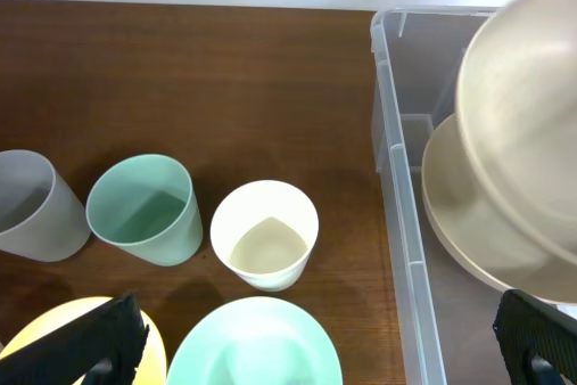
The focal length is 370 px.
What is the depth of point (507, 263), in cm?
30.2
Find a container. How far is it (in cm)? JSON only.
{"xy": [420, 35], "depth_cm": 33.9}
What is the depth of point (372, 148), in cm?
41.6
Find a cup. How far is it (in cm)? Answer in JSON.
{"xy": [142, 212], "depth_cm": 33.6}
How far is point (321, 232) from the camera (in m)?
0.360
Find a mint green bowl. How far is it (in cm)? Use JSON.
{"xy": [258, 344], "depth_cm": 30.2}
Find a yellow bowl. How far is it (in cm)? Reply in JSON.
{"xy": [153, 367], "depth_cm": 28.3}
